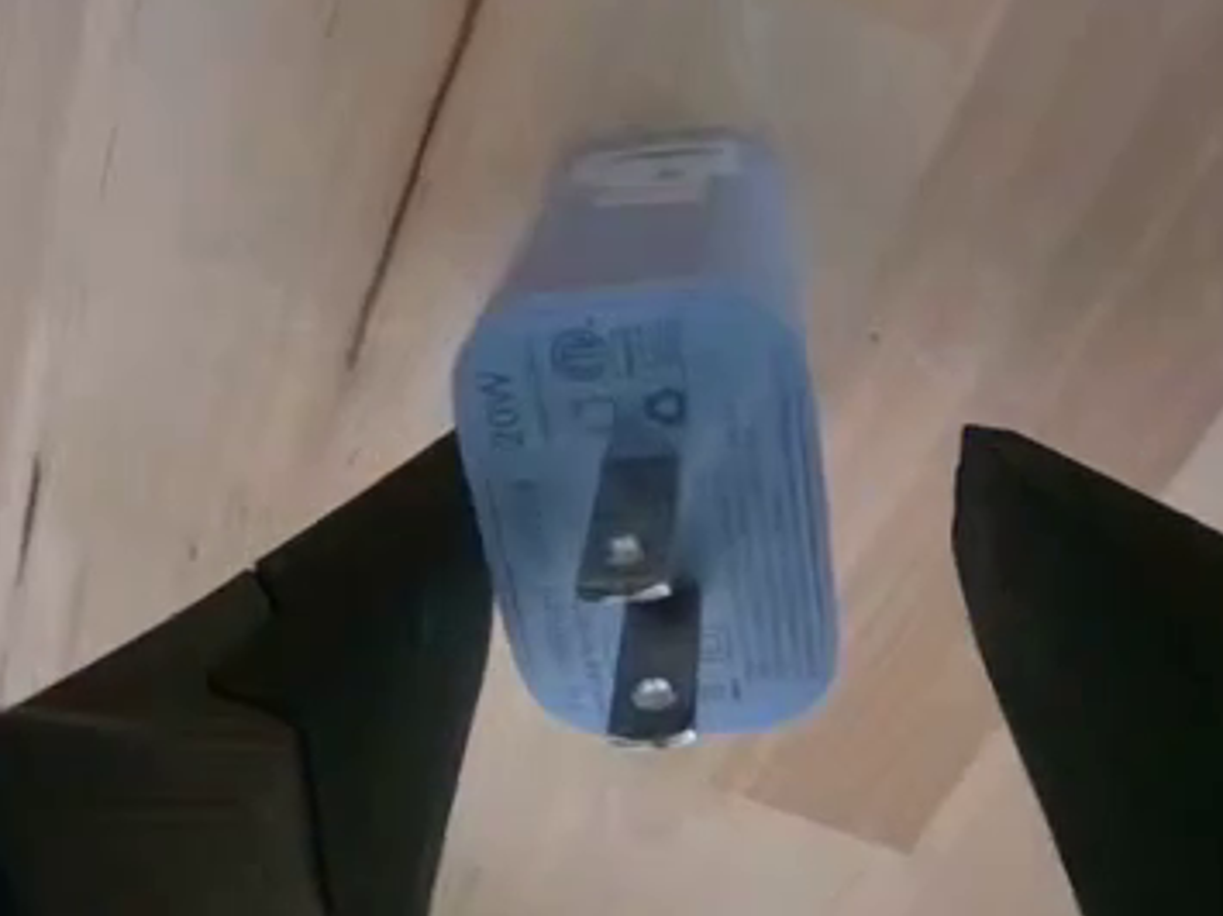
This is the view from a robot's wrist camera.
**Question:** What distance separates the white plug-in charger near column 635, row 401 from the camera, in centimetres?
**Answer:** 8 cm

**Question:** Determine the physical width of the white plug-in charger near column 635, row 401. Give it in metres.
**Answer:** 0.03 m

